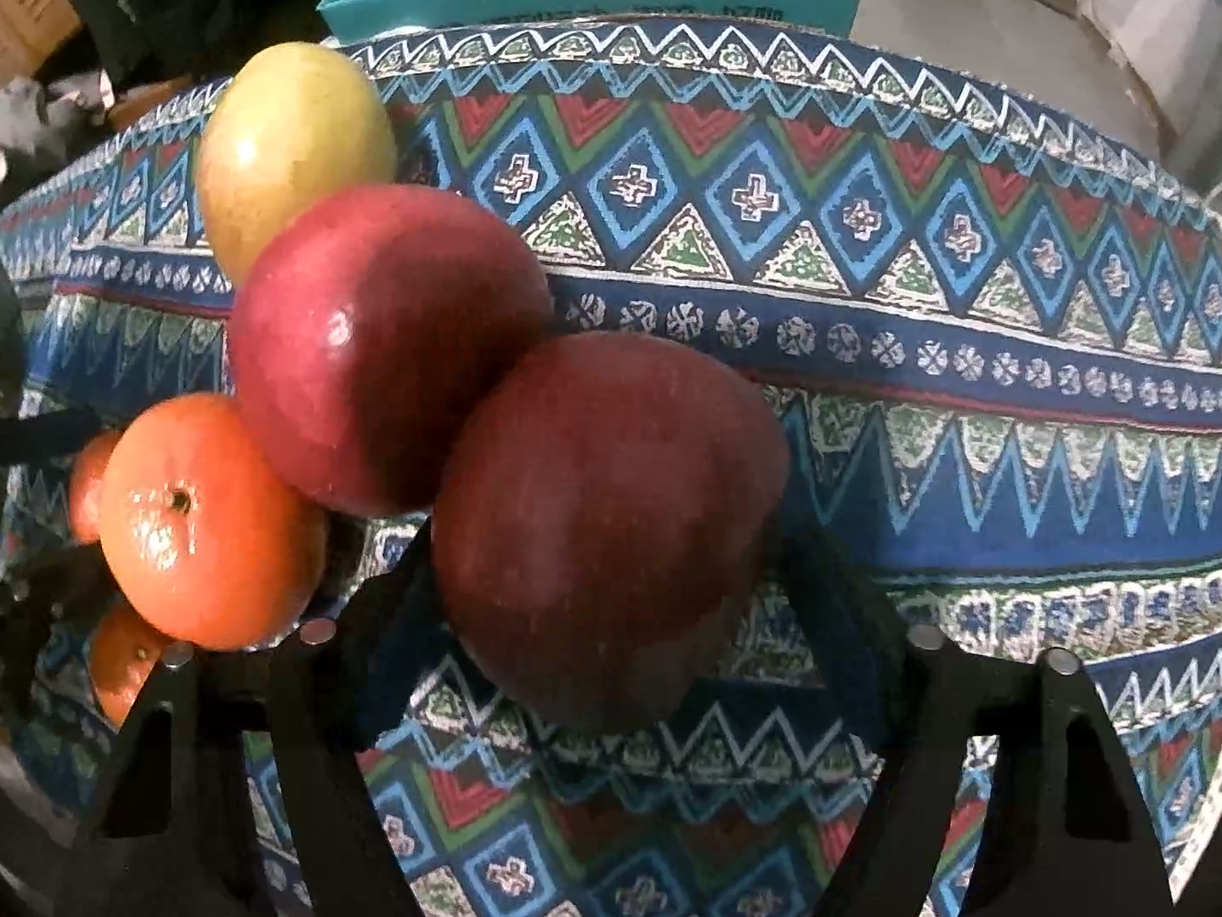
> the dark red apple at (608, 498), width
In inches, please. Leave out the unit.
2
